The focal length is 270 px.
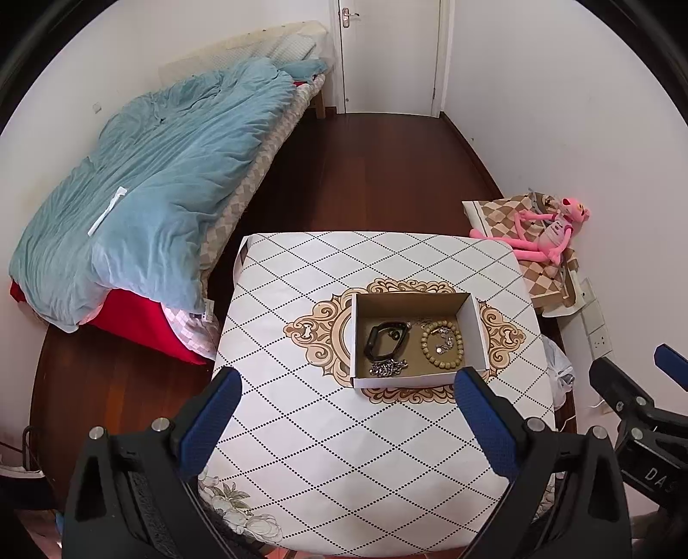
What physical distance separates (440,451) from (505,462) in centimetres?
30.7

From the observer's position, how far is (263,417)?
342mm

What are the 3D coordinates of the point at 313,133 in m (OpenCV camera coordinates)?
(-0.253, -1.230, 1.767)

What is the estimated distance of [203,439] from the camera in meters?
0.07

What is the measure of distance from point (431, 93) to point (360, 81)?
0.62m

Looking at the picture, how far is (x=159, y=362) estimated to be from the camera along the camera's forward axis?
0.86 meters

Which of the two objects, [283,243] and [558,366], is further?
[558,366]

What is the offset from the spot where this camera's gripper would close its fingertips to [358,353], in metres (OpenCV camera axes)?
(0.018, 0.057, 0.258)

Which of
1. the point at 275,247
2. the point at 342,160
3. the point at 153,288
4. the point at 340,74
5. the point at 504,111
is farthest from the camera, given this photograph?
the point at 340,74

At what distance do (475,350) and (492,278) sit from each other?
0.19 metres

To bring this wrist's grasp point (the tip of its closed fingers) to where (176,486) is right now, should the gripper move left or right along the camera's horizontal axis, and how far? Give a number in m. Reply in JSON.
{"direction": "left", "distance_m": 0.042}

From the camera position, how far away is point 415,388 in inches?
14.13

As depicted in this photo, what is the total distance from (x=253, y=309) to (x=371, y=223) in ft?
2.83

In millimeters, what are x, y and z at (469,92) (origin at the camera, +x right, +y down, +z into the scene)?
(853, -1386, 1288)

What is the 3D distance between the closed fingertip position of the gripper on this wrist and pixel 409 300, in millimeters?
266

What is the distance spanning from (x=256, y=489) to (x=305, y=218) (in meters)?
1.13

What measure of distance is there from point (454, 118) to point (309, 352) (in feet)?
7.14

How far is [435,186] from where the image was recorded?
133.9 cm

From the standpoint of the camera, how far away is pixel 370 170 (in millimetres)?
1428

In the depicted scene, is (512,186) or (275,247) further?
(512,186)

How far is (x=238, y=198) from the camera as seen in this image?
2.124 ft

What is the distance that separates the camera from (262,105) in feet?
2.51

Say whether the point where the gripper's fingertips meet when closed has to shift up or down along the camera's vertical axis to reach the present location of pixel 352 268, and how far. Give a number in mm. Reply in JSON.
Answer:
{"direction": "up", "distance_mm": 77}

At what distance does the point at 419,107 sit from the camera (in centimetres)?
189.1

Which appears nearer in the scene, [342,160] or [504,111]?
[504,111]

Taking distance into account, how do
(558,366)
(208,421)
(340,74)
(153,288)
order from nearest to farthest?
(208,421)
(153,288)
(558,366)
(340,74)

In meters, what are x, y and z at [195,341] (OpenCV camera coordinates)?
(-0.342, 0.110, 0.521)
